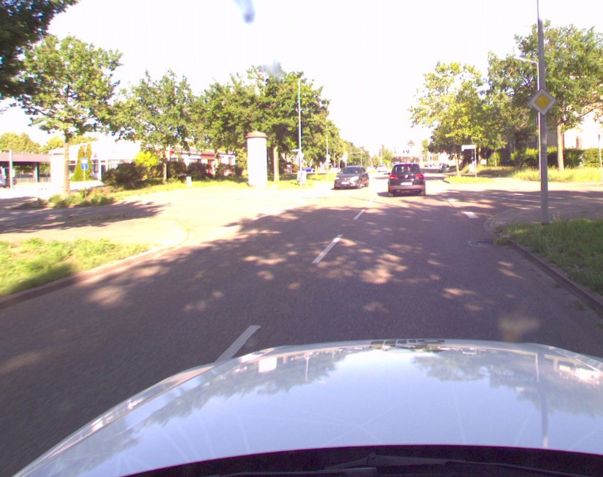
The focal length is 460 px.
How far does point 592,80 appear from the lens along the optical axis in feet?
85.5

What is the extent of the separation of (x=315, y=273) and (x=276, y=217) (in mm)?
9132

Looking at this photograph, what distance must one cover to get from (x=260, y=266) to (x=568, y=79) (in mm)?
35445

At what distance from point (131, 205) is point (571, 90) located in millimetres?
27812

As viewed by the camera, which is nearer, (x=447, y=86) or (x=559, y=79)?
(x=559, y=79)

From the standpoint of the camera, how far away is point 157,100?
128 ft

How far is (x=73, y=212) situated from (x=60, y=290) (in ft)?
58.4

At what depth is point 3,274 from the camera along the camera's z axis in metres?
8.13

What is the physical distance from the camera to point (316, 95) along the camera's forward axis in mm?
40433

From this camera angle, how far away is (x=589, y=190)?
20647 mm

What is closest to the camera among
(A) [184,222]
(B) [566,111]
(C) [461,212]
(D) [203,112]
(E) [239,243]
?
(E) [239,243]

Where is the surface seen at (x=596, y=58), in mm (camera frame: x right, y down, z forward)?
(20013, -11830, 26794)

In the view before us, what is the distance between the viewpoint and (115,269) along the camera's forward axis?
29.3ft

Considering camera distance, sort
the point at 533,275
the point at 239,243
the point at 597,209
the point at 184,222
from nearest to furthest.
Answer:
the point at 533,275
the point at 239,243
the point at 597,209
the point at 184,222

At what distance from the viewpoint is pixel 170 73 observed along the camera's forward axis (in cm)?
3702

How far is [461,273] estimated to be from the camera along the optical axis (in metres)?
6.43

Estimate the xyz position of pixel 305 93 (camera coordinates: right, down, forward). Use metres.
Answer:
(0.44, -12.08, 38.78)

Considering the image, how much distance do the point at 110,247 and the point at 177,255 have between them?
1348mm

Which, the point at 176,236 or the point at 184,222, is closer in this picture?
the point at 176,236

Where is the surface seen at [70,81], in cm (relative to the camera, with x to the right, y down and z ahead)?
(-1213, -852, 2724)

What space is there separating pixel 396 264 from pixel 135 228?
9.63 m

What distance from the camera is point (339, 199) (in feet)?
75.5

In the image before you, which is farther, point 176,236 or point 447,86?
point 447,86
